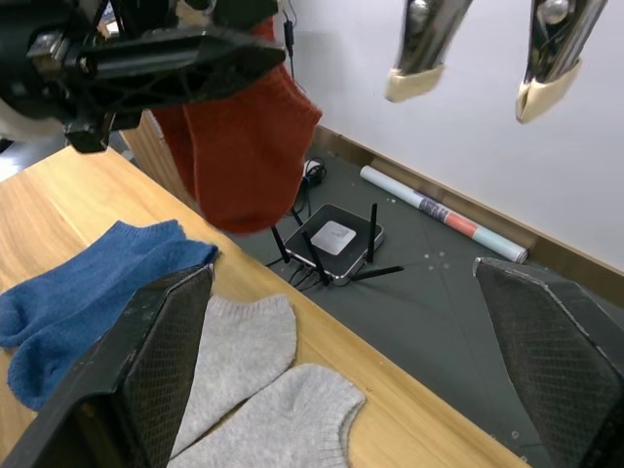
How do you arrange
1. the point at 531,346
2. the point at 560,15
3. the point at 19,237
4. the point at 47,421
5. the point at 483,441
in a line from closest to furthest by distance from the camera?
the point at 47,421, the point at 531,346, the point at 560,15, the point at 483,441, the point at 19,237

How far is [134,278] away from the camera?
36.8 cm

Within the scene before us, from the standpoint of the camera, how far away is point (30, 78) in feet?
0.440

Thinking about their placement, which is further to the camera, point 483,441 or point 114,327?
point 483,441

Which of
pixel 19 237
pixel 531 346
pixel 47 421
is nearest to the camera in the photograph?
pixel 47 421

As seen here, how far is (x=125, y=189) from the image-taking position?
48.9 cm

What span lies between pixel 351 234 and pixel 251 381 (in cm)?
84.5

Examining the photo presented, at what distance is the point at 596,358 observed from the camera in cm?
6.1

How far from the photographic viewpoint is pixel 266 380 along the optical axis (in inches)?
11.07

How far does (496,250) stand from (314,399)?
0.967 metres

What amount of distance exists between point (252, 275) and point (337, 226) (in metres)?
0.794

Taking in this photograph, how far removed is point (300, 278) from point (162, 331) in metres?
1.042

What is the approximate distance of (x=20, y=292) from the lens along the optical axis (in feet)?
1.183

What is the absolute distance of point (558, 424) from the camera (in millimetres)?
69

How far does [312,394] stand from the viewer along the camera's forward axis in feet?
0.879

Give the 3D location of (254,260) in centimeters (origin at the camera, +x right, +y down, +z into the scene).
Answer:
(-5.5, 2.8, 36.4)

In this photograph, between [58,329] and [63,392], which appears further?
[58,329]

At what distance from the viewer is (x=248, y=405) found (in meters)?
0.267

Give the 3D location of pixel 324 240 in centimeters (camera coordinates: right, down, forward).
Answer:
(3.4, 2.7, 110.4)

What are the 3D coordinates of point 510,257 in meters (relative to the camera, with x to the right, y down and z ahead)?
(0.555, 0.075, 1.061)

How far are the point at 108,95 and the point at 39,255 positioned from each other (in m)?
0.377

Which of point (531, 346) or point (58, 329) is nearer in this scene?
point (531, 346)

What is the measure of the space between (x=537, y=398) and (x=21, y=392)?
35.3cm
